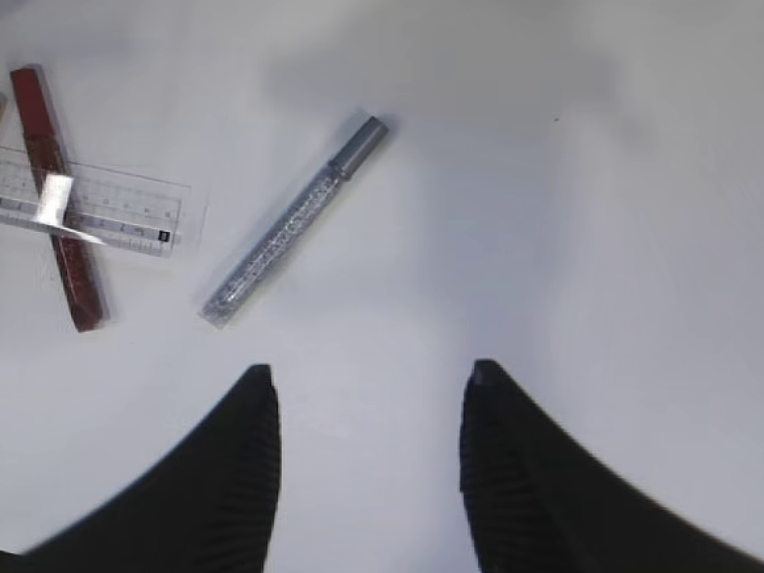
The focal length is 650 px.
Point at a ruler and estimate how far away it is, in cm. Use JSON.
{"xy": [127, 211], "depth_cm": 32.4}
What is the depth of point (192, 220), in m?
0.324
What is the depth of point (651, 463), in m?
0.328
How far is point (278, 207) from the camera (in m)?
0.323
